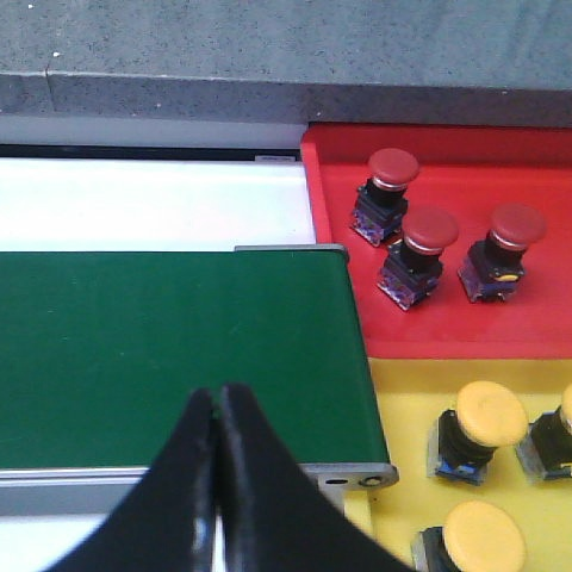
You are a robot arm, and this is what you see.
Judged by distance to the camera, the red-capped button located at (x=392, y=166) versus the yellow button located at (x=483, y=536) is farther.
In the image, the sideways direction toward the red-capped button located at (x=392, y=166) for the gripper is right.
In this shot, the vertical image direction of the yellow button located at (x=483, y=536) with respect to the red button located at (x=429, y=227) is down.
Horizontally, the gripper falls on this side of the yellow button located at (x=483, y=536) in the photo: left
Increasing the gripper's distance from the red button located at (x=429, y=227) requires a lateral move to the left.
toward the yellow button located at (x=483, y=536), the camera-relative depth direction for the red button located at (x=429, y=227): closer
